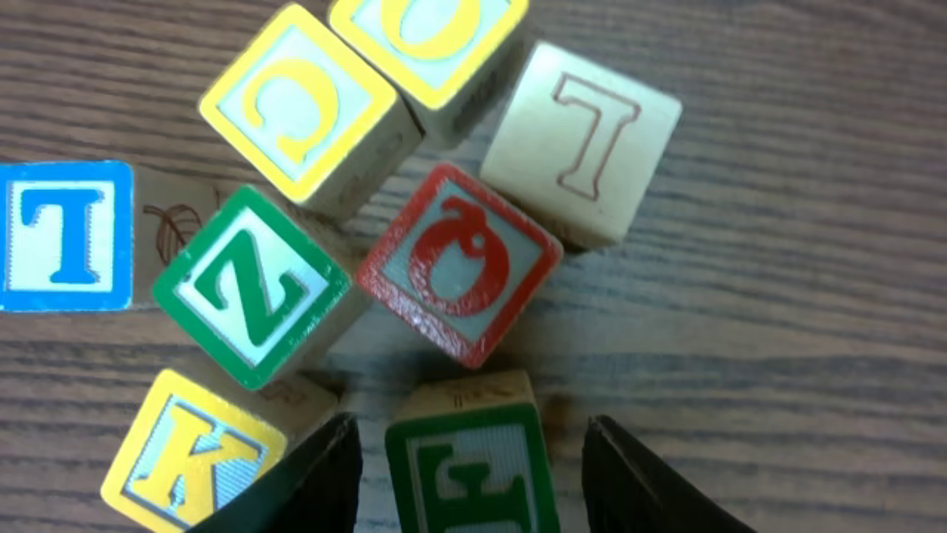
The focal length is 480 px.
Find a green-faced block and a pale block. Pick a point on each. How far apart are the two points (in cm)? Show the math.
Green-faced block: at (465, 446), depth ≈ 8.9 cm
Pale block: at (586, 126), depth ≈ 8.9 cm
Gap across the image ≈ 6.4 cm
Depth gap = 8.9 − 8.9 = 0.0 cm
Straight-line distance = √(gap across the image² + depth gap²) = √(6.4² + 0.0²) = 6.4 cm
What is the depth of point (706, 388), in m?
0.117
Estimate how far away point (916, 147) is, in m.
0.115
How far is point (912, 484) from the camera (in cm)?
11.4
